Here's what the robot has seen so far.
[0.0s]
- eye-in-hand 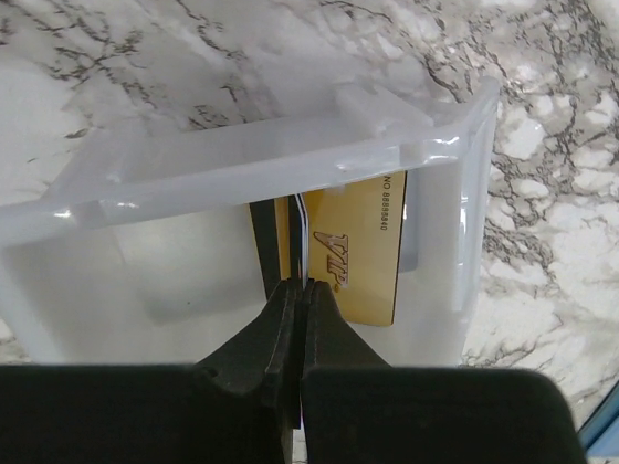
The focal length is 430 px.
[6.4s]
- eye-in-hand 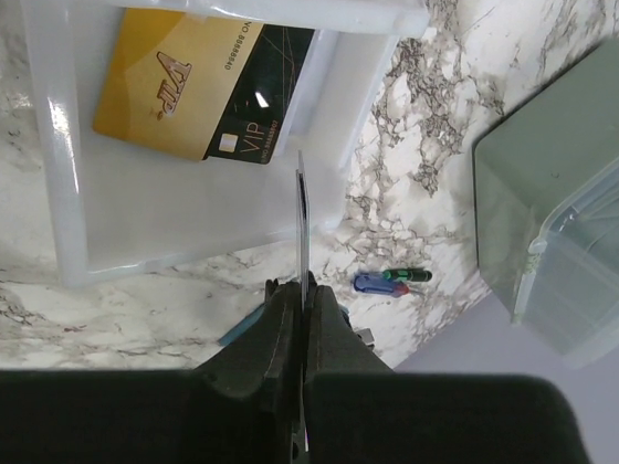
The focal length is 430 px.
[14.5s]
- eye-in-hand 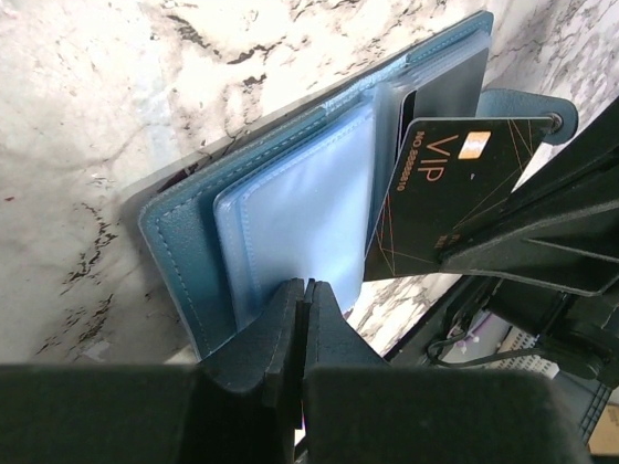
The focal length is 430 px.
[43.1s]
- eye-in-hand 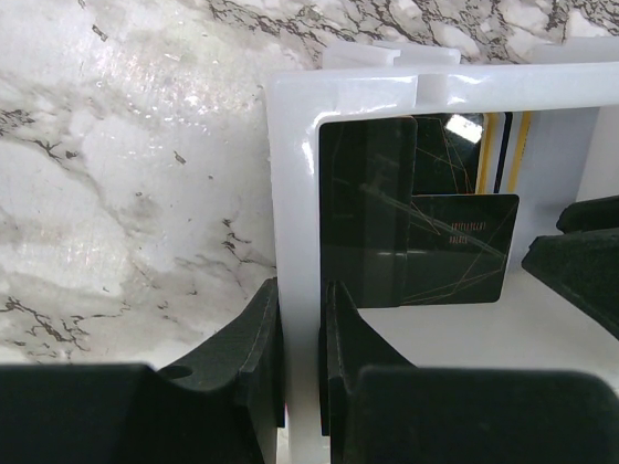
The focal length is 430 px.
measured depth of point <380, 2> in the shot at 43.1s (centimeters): 19
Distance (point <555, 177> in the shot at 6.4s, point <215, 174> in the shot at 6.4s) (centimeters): 29
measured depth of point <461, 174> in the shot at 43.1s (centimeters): 18
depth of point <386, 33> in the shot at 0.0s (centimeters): 18
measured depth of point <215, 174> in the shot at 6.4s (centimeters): 24
